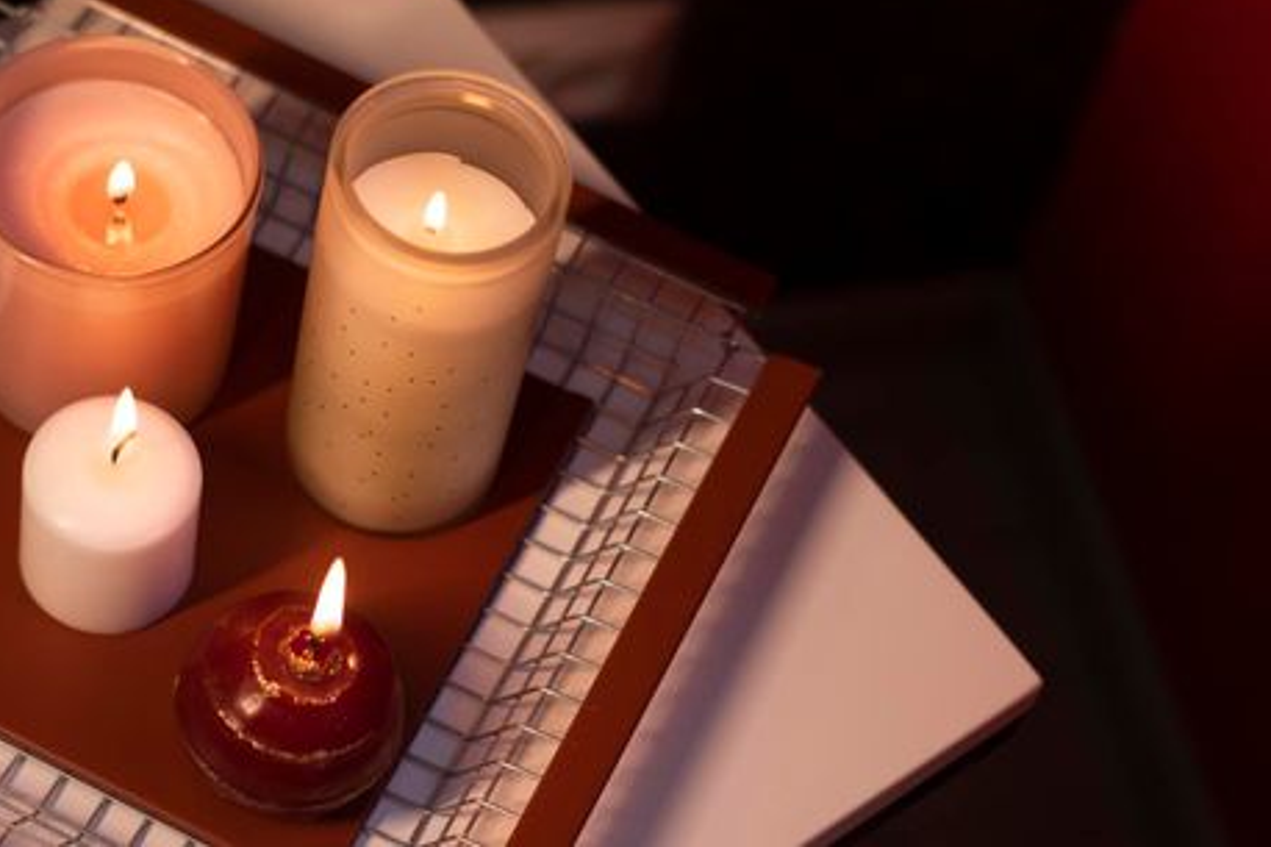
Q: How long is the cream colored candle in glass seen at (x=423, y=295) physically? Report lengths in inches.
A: 4.8 inches
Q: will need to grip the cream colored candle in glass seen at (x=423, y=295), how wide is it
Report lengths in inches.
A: 2.3 inches
